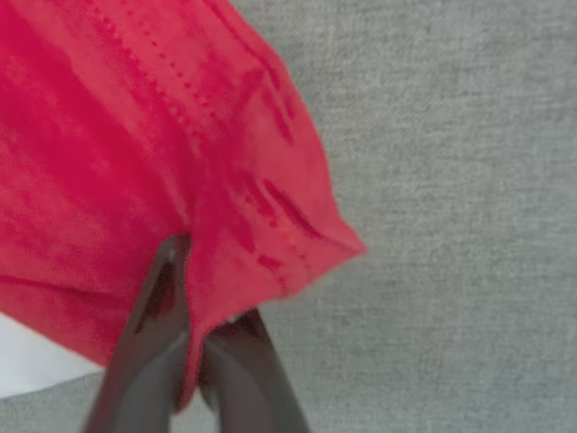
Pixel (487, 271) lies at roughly 13.3 centimetres from the camera.
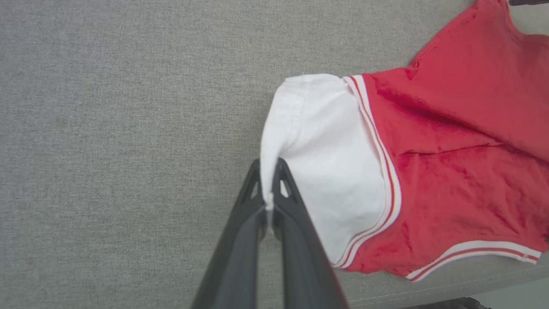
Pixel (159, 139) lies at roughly 17.3 centimetres from the camera.
